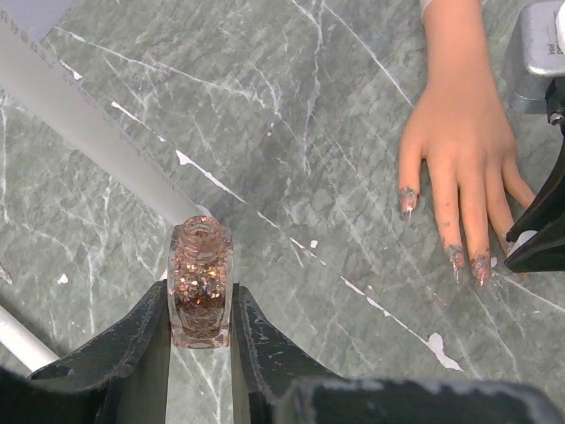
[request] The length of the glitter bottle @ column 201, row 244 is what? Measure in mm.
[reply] about 44 millimeters
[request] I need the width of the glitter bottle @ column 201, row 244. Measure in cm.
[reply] about 2.0 centimeters
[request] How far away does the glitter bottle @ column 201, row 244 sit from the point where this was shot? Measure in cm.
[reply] about 13.7 centimeters
